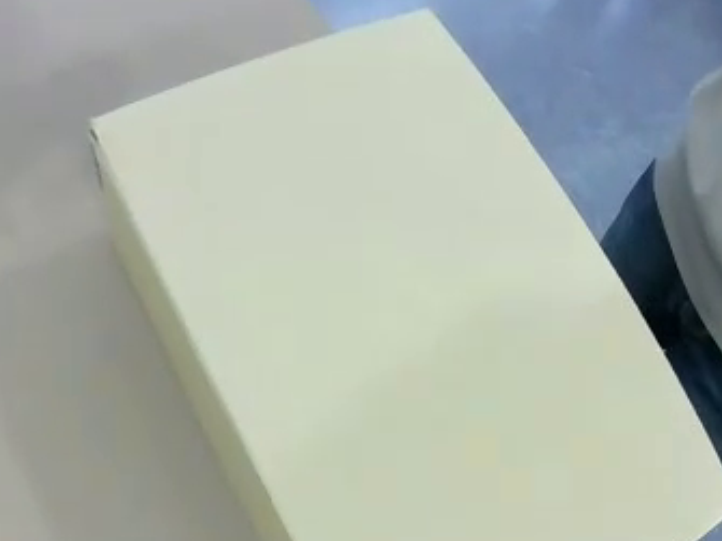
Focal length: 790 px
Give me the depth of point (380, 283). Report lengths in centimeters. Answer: 34.2 cm
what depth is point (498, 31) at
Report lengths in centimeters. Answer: 167.7 cm
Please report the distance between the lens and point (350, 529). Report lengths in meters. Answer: 0.301 m
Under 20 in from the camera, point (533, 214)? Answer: yes
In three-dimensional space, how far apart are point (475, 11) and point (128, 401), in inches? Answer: 58.0 in
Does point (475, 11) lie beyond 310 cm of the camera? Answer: no
